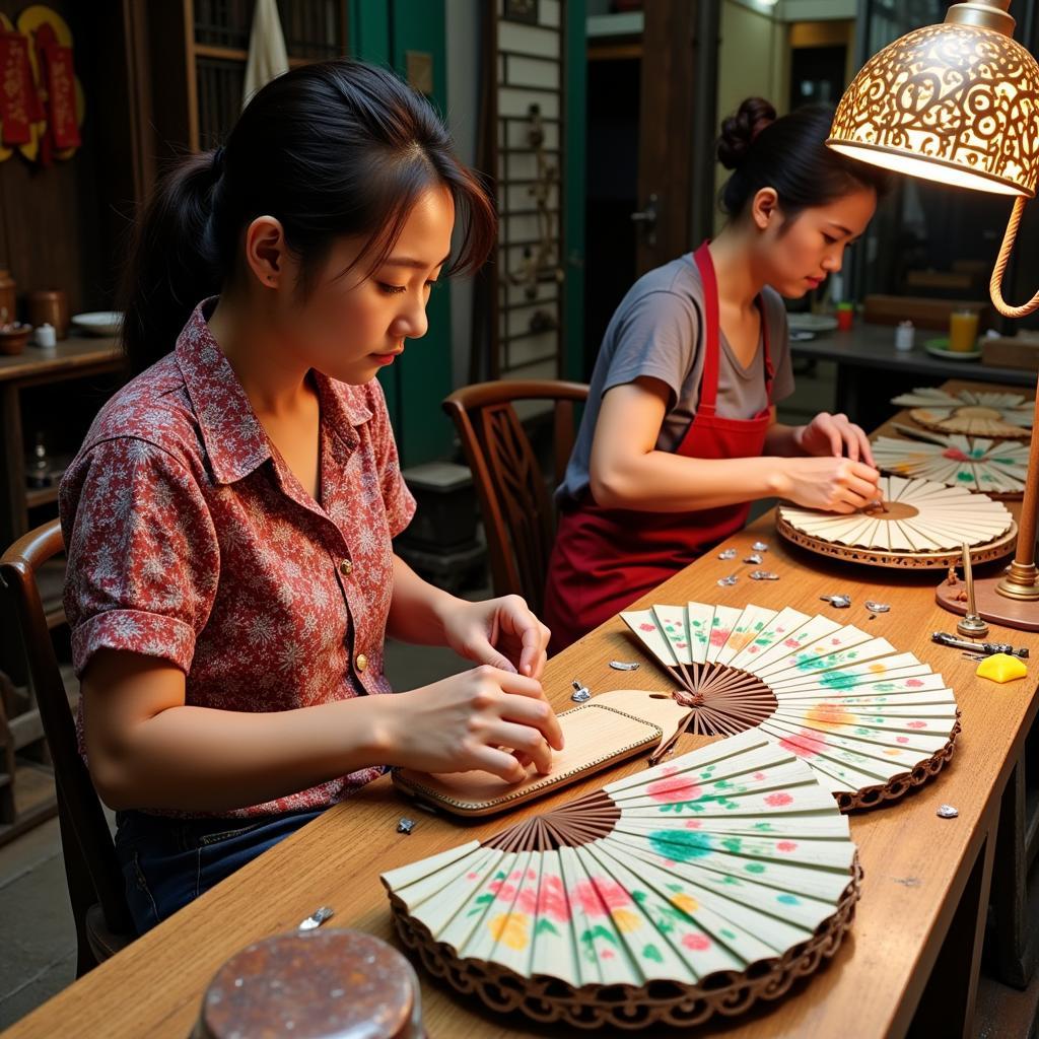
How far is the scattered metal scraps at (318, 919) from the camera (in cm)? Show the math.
Edges: (298, 930), (330, 908)
True span ≈ 3.1 cm
Span in pixels = sqrt((330 - 298)^2 + (930 - 908)^2) = 39 px
Focal length ≈ 1160 px
Distance = focal length * true span / span in pixels = 1160 * 3.1 / 39 = 92.2 cm
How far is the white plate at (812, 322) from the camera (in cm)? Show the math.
Edges: (788, 320), (836, 325)
True span ≈ 17.2 cm
Span in pixels = sqrt((836 - 788)^2 + (325 - 320)^2) = 48 px
Distance = focal length * true span / span in pixels = 1160 * 17.2 / 48 = 415.7 cm
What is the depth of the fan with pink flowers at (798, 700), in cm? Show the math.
Edges: (624, 611), (942, 768)
True span ≈ 38.1 cm
Span in pixels = sqrt((942 - 624)^2 + (768 - 611)^2) = 355 px
Distance = focal length * true span / span in pixels = 1160 * 38.1 / 355 = 124.5 cm
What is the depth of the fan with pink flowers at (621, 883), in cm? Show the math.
Edges: (434, 979), (844, 816)
True span ≈ 31.8 cm
Span in pixels = sqrt((844 - 434)^2 + (979 - 816)^2) = 441 px
Distance = focal length * true span / span in pixels = 1160 * 31.8 / 441 = 83.6 cm
